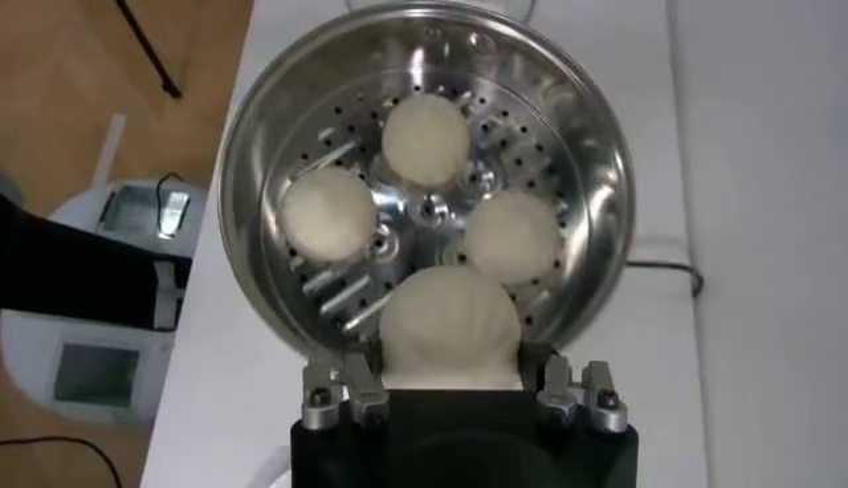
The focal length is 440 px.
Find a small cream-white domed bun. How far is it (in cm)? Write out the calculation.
Position in the image: (327, 208)
Opposite edges: (281, 214), (375, 214)
Span in pixels = 375 - 281 = 94 px
Real span ~ 7.2 cm
Depth = focal length * real span / span in pixels = 440 * 7.2 / 94 = 33.7 cm
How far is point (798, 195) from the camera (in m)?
0.46
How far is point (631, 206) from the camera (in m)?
0.31
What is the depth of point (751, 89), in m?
0.48
